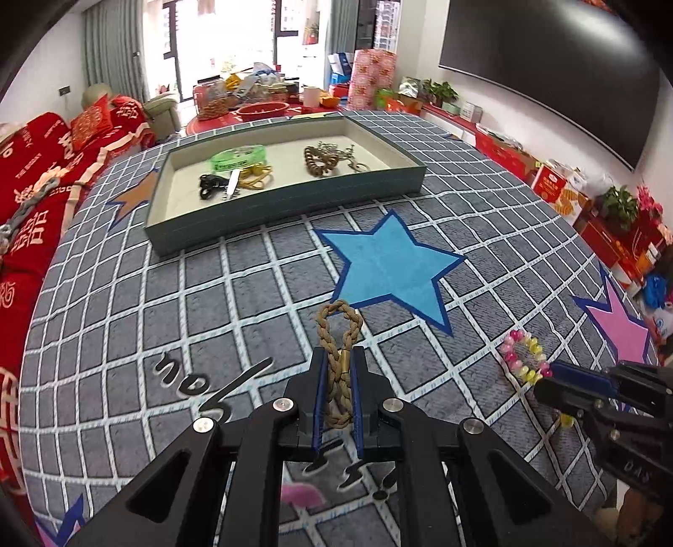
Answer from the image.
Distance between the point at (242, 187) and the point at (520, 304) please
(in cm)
Roughly 30.1 cm.
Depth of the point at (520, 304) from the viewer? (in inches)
Roughly 7.3 in.
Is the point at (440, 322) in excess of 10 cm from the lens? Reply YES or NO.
YES.
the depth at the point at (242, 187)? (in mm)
Roughly 258 mm.
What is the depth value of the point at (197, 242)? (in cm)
Roughly 20.6 cm.
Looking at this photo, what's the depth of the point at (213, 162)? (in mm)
Roughly 264 mm.
